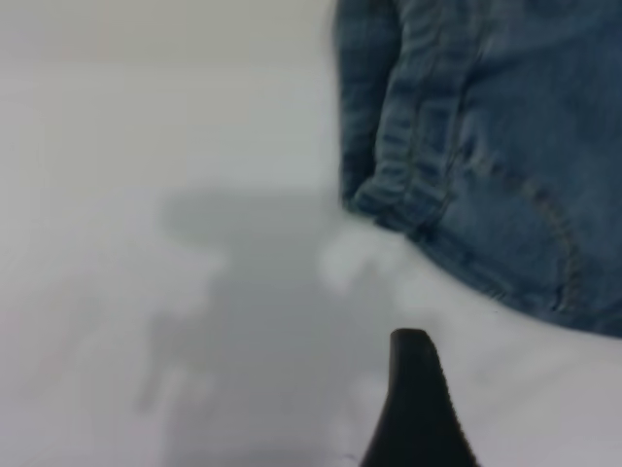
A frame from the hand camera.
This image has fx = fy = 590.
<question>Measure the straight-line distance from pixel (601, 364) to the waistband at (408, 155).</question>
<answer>18.3 cm</answer>
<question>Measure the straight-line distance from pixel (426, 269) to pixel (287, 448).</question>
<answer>13.2 cm</answer>
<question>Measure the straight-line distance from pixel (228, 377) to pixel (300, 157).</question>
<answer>13.4 cm</answer>
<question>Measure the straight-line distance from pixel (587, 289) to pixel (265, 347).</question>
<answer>18.8 cm</answer>
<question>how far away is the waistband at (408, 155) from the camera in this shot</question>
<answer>31.0 cm</answer>
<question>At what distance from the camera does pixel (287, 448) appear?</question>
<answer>34.7 cm</answer>
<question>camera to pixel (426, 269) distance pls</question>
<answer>35.5 cm</answer>
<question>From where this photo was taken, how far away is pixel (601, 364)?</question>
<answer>36.7 cm</answer>
